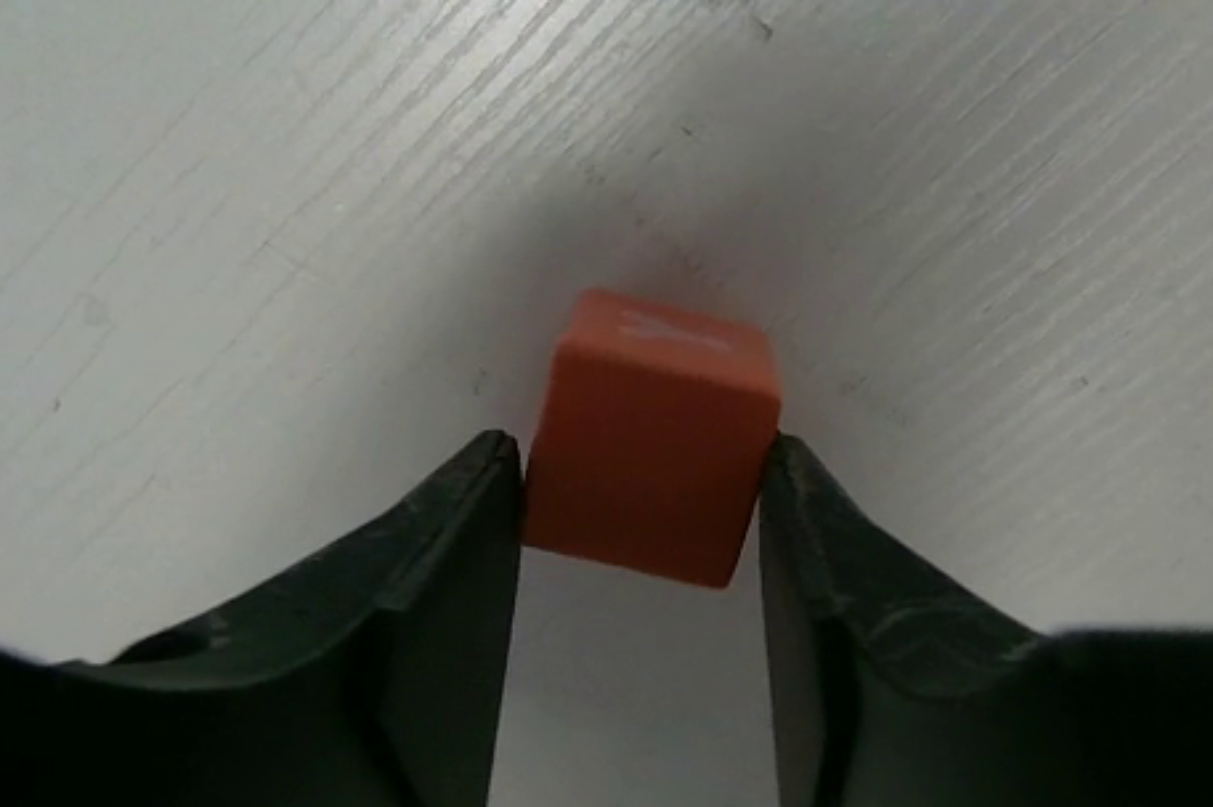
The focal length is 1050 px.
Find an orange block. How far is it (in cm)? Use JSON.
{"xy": [659, 418], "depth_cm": 13.5}
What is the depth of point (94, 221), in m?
0.156
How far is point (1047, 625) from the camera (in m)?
0.175
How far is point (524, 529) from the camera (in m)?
0.137
